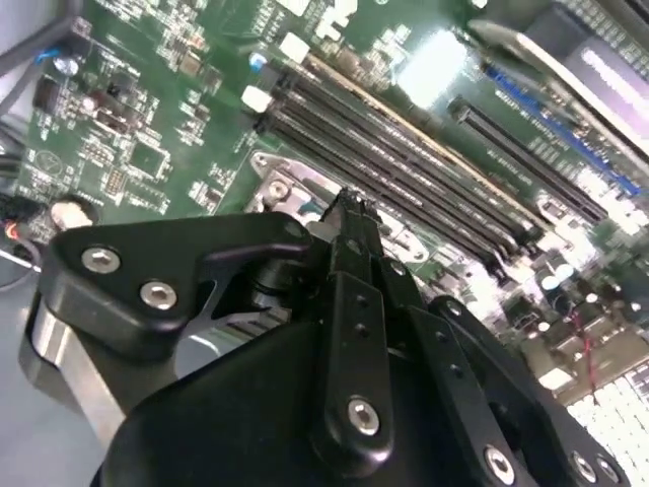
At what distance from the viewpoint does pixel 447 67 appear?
6.30 inches

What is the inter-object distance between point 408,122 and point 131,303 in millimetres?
141

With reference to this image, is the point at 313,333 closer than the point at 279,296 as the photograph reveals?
Yes

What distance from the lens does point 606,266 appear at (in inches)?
8.37

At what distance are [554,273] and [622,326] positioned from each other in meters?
0.05

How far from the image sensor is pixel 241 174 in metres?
0.19

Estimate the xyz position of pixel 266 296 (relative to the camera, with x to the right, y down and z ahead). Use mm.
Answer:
(-15, 15, 107)

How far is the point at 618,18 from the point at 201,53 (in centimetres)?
15.9

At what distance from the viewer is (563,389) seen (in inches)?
8.89

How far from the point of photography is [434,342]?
0.294 feet

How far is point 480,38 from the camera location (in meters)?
0.15

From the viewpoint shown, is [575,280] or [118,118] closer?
[118,118]

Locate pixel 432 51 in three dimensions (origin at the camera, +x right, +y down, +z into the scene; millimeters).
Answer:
(43, -75, 157)

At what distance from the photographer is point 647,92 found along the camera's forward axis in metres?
0.10

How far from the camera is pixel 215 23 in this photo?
0.506 feet

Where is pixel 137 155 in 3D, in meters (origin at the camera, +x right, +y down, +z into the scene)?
(-0.086, -0.040, 0.186)

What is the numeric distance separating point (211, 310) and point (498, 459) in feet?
0.22

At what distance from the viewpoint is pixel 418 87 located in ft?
0.54

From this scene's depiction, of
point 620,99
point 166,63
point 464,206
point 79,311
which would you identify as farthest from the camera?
point 464,206

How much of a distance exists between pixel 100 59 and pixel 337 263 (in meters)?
0.14

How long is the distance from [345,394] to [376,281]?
0.06m

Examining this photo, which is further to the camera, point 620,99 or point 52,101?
point 52,101

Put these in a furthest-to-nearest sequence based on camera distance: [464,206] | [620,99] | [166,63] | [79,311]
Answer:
[464,206] → [166,63] → [620,99] → [79,311]
